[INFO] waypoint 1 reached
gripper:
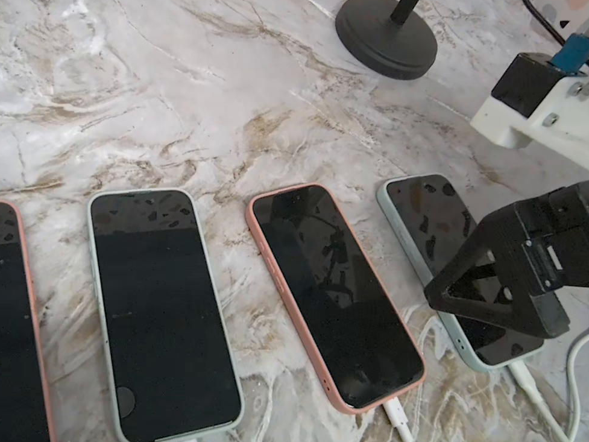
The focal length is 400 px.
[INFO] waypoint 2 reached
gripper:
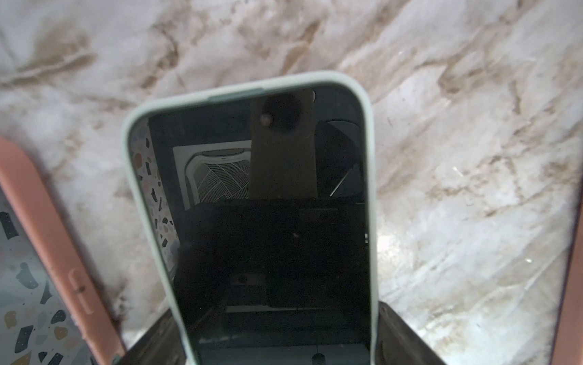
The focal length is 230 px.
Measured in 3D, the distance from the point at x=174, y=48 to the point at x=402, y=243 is 0.098 m.
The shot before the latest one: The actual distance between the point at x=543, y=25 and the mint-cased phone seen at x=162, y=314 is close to 0.673 m.
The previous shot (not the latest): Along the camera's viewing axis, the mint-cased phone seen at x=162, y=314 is 0.224 m out.
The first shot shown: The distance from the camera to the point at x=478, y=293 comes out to 0.299 m.
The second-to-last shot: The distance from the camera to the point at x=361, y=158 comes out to 0.388 m.
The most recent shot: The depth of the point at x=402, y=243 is 0.088 m.
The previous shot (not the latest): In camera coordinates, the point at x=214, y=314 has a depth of 0.240 m.
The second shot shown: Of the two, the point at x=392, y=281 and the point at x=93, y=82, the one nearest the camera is the point at x=93, y=82.
